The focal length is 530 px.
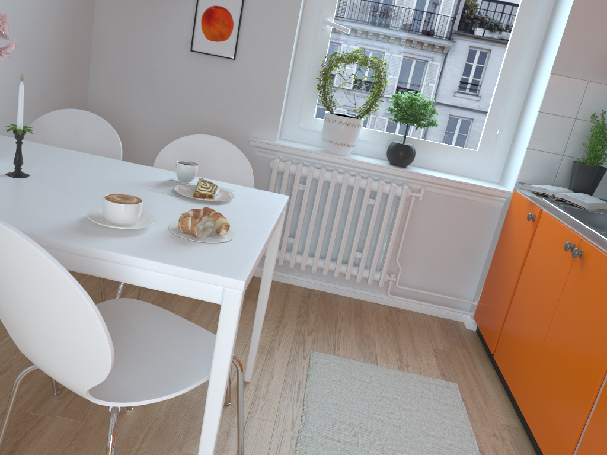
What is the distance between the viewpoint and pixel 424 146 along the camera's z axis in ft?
9.76

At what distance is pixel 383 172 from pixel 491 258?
75 centimetres

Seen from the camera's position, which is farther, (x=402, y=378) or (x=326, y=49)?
(x=326, y=49)

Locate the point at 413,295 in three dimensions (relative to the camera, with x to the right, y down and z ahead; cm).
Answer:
(73, 43, 305)

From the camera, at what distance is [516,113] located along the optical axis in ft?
9.51

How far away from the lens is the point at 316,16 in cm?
288

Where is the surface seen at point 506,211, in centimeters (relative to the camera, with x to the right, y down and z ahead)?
(116, -5, 278)

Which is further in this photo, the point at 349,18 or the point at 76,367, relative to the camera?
the point at 349,18

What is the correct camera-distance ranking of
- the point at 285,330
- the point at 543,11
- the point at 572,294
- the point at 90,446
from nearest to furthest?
the point at 90,446
the point at 572,294
the point at 285,330
the point at 543,11

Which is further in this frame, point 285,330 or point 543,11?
point 543,11

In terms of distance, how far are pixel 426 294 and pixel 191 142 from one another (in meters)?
1.58

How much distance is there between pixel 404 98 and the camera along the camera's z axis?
9.26 feet

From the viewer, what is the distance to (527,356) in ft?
7.10

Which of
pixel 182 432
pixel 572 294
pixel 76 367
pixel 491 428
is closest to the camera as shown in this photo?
pixel 76 367

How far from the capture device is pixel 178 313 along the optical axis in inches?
98.9

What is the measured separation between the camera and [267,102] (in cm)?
286

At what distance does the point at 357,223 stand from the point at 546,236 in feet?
3.25

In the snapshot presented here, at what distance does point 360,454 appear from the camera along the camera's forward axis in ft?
5.90

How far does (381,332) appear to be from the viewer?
2.72 metres

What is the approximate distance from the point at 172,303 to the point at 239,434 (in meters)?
1.18

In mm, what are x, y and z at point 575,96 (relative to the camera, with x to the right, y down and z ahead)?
(1420, -618, 2590)

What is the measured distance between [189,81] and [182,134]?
0.96 ft

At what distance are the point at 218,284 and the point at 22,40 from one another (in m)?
1.80
